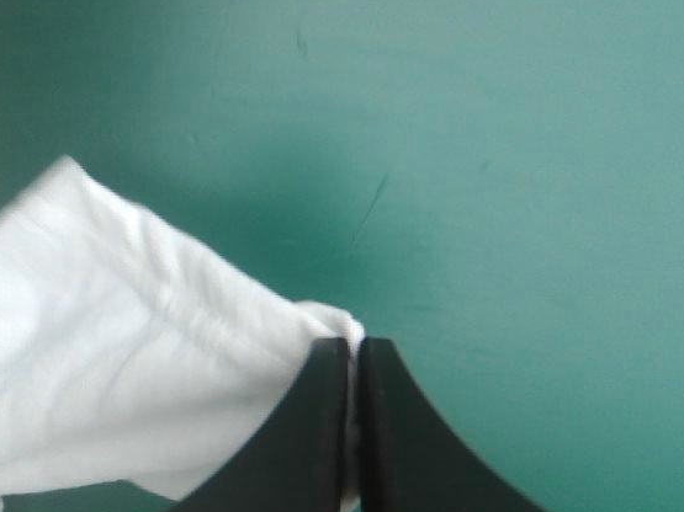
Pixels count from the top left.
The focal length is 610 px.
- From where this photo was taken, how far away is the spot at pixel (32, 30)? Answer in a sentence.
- In camera coordinates, the spot at pixel (32, 30) has a depth of 20.0 centimetres.
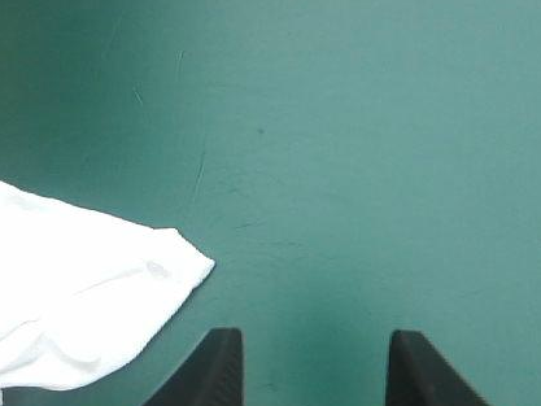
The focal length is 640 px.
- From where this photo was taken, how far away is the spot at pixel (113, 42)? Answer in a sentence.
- In camera coordinates, the spot at pixel (113, 42) has a depth of 38.5 centimetres.
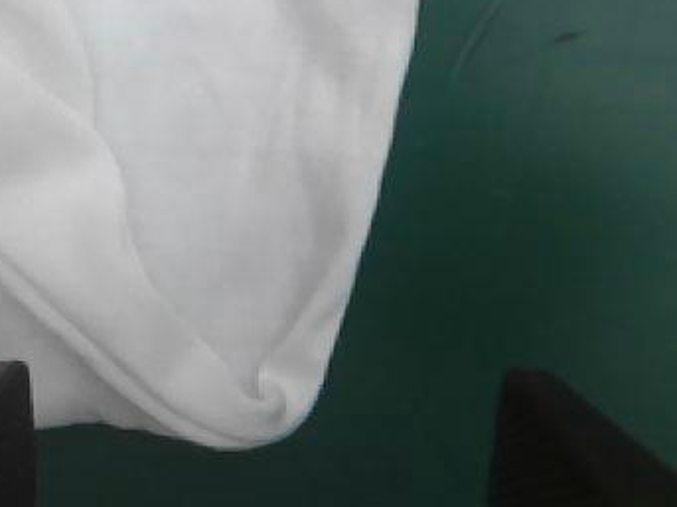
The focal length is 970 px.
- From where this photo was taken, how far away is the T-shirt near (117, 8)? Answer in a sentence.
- In camera coordinates, the T-shirt near (117, 8) has a depth of 14.5 centimetres.
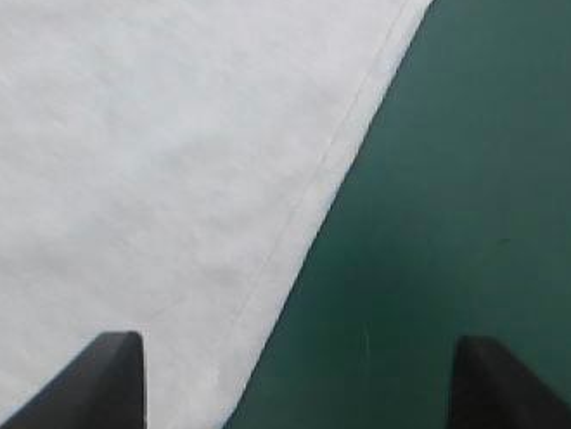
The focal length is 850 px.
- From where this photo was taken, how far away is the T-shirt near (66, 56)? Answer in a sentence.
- In camera coordinates, the T-shirt near (66, 56) has a depth of 29.9 centimetres.
